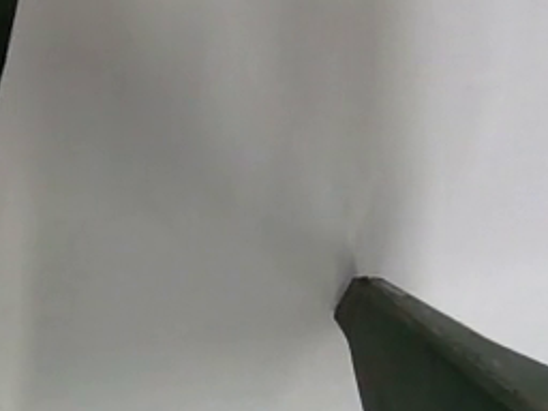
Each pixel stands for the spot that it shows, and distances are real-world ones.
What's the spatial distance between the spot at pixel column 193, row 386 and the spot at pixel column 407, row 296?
It's about 47 millimetres.
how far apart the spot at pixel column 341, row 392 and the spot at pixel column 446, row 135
I get 54 millimetres.
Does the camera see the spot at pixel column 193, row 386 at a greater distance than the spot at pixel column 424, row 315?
yes
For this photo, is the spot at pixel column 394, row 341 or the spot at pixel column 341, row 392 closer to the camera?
The nearer one is the spot at pixel column 394, row 341.
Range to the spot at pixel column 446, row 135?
Approximately 156 millimetres.
